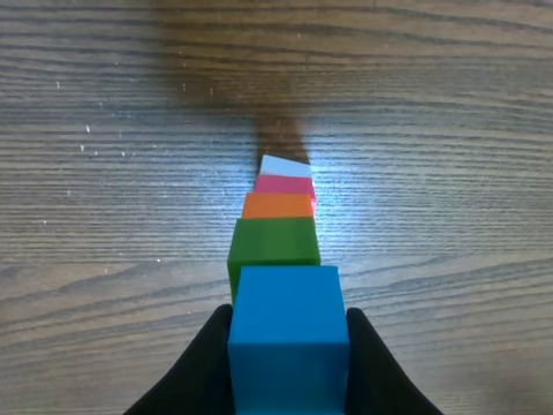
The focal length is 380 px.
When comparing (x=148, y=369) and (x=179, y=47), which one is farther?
(x=148, y=369)

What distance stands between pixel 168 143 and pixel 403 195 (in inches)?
5.05

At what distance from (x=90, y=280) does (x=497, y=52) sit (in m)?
0.253

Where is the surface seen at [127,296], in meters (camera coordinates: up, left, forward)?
(-0.054, 0.091, 0.233)

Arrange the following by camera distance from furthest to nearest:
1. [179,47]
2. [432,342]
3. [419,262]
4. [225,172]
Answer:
1. [432,342]
2. [419,262]
3. [225,172]
4. [179,47]

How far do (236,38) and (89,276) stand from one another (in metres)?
0.159

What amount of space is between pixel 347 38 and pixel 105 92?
4.66 inches

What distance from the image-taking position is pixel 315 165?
0.199 meters

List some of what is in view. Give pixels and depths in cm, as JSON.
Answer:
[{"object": "blue cube", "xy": [287, 323], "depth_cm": 8.1}]

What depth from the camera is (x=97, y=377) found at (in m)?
0.260

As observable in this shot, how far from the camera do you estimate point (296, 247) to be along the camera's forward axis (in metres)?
0.107

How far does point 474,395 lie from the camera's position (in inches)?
10.61

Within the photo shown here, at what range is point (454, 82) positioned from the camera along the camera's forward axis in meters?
0.182

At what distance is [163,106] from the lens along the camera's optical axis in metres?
0.188

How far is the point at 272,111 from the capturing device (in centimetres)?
18.8

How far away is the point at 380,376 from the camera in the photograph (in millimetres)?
65

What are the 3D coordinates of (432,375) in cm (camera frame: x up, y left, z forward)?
(-11.9, -11.1, 26.1)

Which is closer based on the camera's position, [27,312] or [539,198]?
[539,198]
